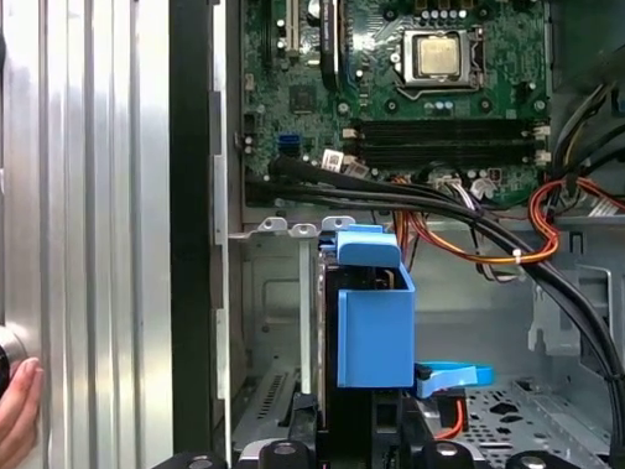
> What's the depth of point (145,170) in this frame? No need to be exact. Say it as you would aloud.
Four hundred sixteen millimetres.
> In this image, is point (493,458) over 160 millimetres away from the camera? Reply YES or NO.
YES.
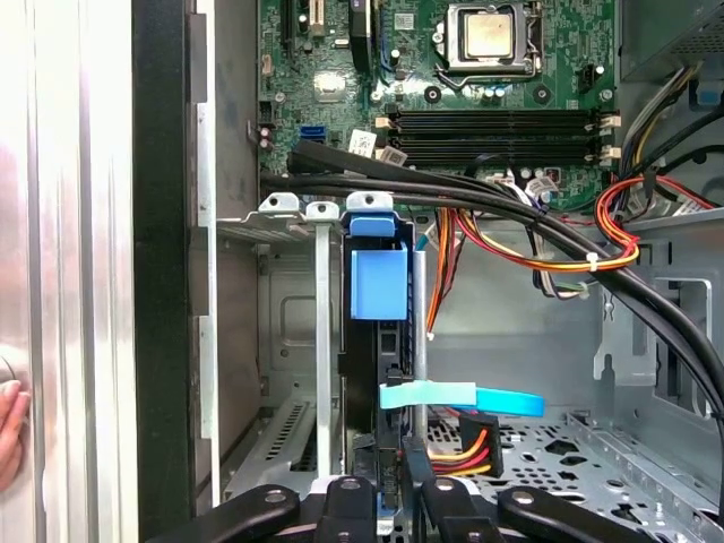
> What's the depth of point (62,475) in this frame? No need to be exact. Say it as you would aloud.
Three hundred thirty-three millimetres.
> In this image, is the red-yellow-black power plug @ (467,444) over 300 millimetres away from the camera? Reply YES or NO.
NO.
